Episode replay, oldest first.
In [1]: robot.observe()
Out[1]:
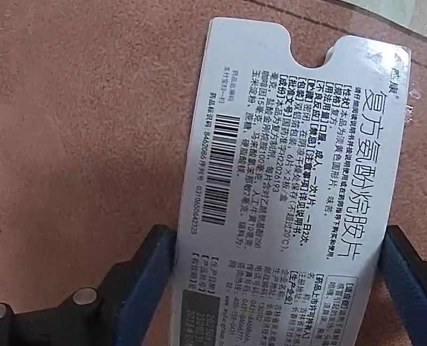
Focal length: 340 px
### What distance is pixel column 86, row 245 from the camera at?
~136 millimetres

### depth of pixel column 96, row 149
~131 millimetres

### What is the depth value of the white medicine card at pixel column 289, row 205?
~112 millimetres

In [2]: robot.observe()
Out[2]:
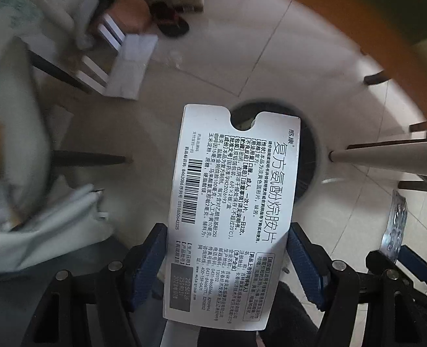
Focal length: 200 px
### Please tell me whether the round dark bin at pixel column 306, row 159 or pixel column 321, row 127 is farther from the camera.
Pixel column 321, row 127

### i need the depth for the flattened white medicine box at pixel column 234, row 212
~111 millimetres

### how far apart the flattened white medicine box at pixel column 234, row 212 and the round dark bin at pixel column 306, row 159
~351 millimetres

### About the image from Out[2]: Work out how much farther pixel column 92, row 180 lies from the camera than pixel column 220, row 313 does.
~500 millimetres

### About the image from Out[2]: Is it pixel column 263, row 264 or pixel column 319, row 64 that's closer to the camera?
Pixel column 263, row 264

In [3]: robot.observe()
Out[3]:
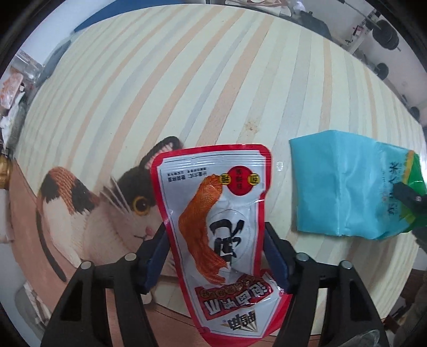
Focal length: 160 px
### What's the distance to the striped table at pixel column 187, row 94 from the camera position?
~152 millimetres

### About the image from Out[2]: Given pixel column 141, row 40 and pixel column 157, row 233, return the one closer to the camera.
Pixel column 157, row 233

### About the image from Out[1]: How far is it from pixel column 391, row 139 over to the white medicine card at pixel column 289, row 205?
~42 millimetres

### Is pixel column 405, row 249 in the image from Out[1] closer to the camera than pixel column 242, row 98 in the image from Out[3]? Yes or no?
Yes

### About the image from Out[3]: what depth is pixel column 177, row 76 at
~156 millimetres

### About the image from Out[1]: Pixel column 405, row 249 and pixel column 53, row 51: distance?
~159 millimetres

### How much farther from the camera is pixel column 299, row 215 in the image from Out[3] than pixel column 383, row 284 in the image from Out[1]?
20 millimetres

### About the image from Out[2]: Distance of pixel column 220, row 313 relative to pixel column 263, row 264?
~48 millimetres

